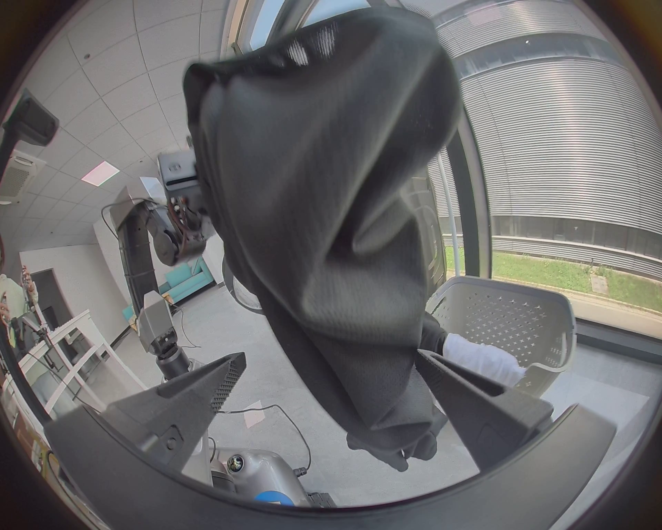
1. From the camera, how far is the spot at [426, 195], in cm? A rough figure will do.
I'd estimate 52 cm.
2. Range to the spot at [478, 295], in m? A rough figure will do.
It's 0.43 m away.
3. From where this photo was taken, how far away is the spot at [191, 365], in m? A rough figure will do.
Somewhere near 0.38 m.
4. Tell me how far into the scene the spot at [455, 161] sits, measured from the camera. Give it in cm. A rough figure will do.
Somewhere near 42 cm.
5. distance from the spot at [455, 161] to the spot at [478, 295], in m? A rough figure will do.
Just about 0.40 m.
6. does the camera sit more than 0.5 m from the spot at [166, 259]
no
